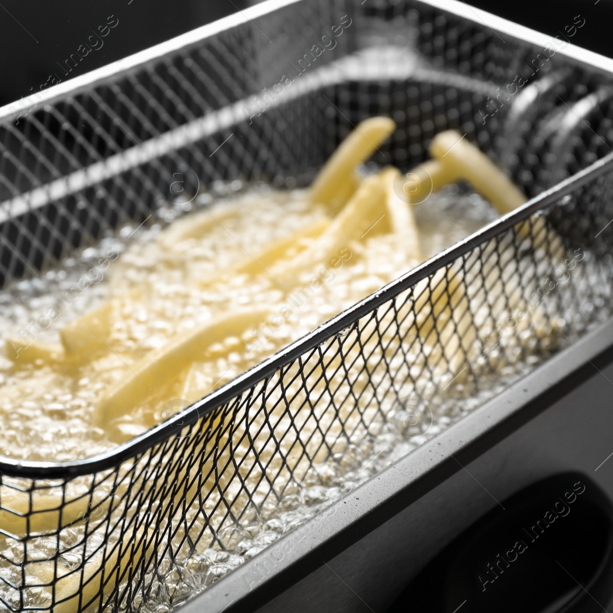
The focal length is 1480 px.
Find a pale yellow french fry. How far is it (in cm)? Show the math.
Location: (171, 363)
Opposite edges: (95, 415), (266, 307)
Size in the image = sqrt((266 - 95)^2 + (415 - 307)^2) = 202 px
Physical size: about 6.4 cm
Distance = focal length * physical size / size in the image = 1480 * 6.4 / 202 = 46.9 cm
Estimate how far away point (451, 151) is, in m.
0.589
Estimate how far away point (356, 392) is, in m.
0.473
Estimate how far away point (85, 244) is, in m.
0.581
